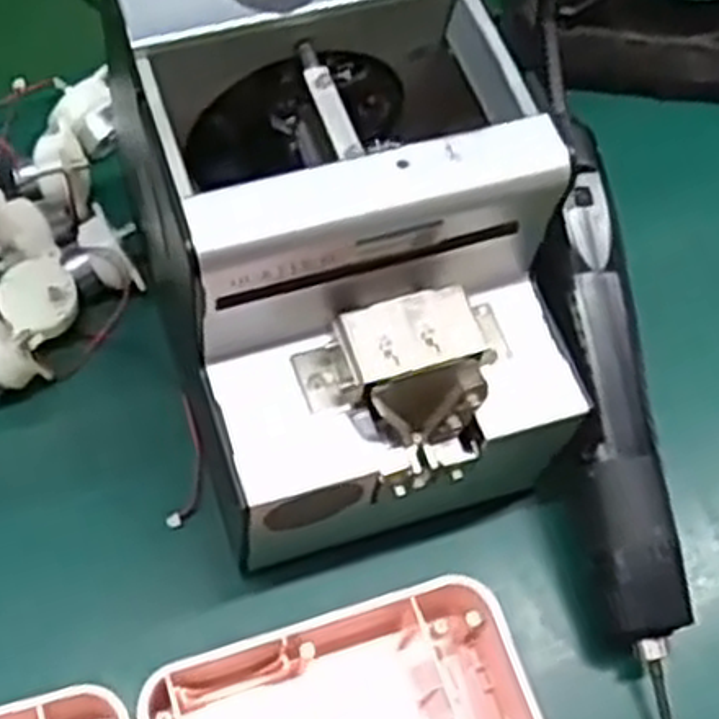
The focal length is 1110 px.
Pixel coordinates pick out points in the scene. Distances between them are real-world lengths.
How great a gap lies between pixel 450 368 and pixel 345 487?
55 millimetres

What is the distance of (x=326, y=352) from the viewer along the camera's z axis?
38.4cm

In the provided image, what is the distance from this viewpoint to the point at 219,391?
1.229 ft

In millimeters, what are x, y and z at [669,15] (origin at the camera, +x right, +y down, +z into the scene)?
(146, -163, 536)

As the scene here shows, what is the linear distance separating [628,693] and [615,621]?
0.118ft

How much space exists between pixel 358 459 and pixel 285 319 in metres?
0.055

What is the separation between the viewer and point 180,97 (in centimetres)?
39.2

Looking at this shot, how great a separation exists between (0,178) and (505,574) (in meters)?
0.267

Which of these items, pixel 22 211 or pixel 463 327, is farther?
pixel 22 211

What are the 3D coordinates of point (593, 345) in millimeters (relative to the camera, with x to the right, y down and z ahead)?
(89, -6, 433)

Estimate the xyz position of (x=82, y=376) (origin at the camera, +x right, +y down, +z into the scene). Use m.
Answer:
(-0.113, 0.007, 0.448)

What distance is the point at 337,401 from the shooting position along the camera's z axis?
0.378 meters

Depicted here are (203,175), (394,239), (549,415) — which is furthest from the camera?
(203,175)

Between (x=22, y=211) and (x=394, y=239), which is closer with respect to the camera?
(x=394, y=239)

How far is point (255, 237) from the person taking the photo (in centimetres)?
33.9

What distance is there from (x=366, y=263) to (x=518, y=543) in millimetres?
147

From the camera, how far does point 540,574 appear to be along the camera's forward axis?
0.442 m

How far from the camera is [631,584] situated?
41.7 centimetres

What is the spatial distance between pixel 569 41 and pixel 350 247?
26.0 cm

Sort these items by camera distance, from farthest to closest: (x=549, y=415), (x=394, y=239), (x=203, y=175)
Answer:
1. (x=203, y=175)
2. (x=549, y=415)
3. (x=394, y=239)

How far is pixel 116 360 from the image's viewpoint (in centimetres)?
44.9

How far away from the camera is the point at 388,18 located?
0.391m

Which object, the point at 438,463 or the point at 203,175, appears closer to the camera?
the point at 438,463
